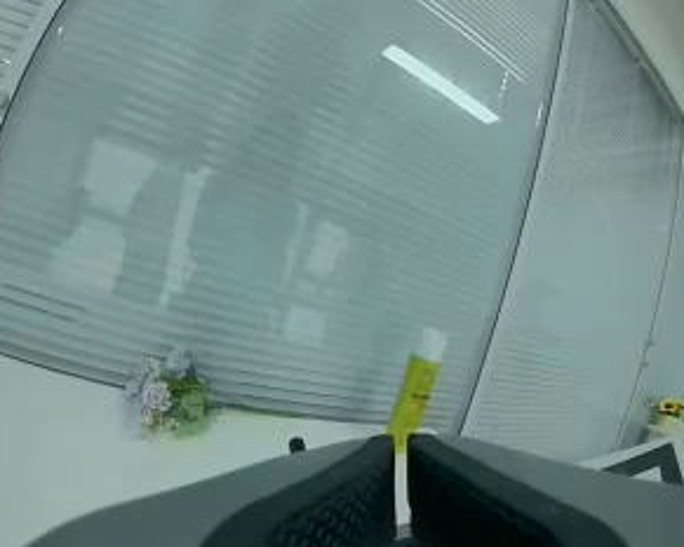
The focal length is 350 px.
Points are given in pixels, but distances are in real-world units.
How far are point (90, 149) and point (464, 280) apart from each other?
0.771 metres

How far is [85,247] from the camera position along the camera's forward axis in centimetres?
50.8

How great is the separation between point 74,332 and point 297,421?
41.7cm

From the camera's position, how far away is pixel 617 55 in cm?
98.3

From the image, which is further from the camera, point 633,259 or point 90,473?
point 633,259

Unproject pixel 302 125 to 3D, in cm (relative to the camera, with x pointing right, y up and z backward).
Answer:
(-7.5, 26.5, -61.2)

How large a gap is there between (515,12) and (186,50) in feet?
2.759

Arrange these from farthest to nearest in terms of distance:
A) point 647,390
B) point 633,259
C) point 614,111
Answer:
1. point 647,390
2. point 633,259
3. point 614,111

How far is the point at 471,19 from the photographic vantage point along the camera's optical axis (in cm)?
71.5

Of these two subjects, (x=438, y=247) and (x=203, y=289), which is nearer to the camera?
(x=203, y=289)

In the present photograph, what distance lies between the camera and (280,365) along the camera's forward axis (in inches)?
25.57

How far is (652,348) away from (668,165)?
0.876 meters

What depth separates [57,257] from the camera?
49.2cm

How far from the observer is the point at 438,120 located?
712 mm

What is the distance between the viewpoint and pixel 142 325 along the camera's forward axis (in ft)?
1.813

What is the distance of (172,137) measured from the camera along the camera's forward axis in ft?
1.764

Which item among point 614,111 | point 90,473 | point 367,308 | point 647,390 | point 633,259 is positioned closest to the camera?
point 90,473

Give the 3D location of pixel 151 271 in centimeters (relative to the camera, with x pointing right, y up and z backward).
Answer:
(-30.9, 0.3, -55.1)

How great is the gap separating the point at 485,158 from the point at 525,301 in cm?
39.9

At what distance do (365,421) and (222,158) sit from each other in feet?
1.931

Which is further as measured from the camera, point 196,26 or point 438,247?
point 438,247

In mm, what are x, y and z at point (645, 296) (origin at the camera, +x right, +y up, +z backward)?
(1270, -104, -1180)

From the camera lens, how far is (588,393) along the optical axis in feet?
3.529
